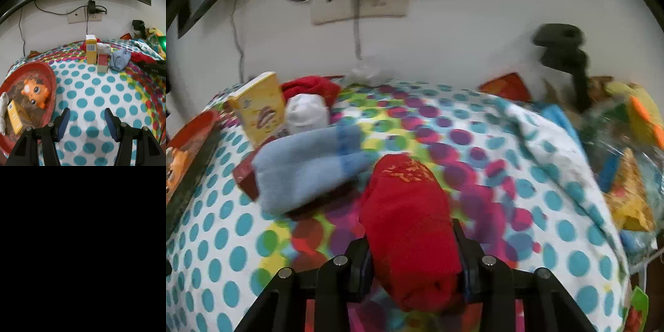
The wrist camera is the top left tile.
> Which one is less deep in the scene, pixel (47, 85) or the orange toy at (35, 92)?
The orange toy at (35, 92)
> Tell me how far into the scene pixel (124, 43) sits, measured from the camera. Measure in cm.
36 centimeters
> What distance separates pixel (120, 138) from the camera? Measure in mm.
55 millimeters
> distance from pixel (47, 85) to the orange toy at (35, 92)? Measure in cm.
7 centimeters
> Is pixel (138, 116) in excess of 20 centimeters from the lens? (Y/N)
N
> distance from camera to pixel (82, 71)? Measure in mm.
234 millimeters
